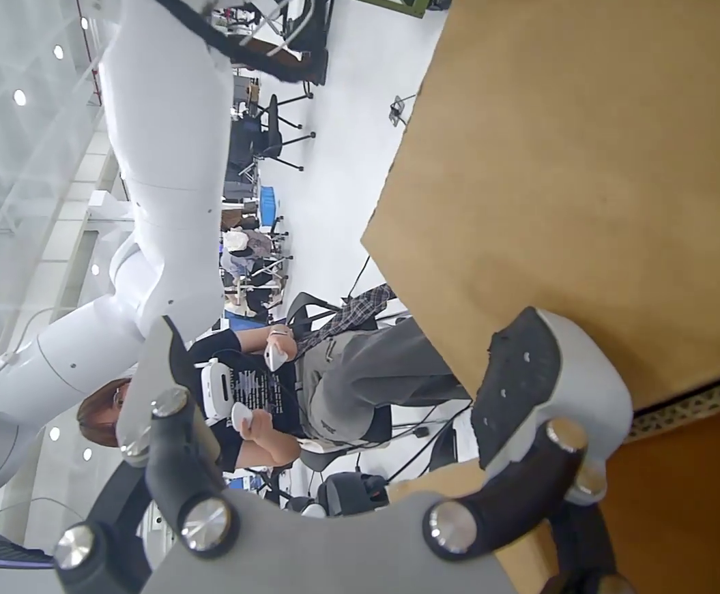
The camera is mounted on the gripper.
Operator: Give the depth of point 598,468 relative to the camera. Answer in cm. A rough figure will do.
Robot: 7
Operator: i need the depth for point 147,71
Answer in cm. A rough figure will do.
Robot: 19
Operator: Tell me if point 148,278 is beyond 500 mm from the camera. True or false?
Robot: false
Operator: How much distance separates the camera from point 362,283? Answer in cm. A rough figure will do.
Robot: 213
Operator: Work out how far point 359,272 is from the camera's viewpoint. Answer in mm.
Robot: 2145
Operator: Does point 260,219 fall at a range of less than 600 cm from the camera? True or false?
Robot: true
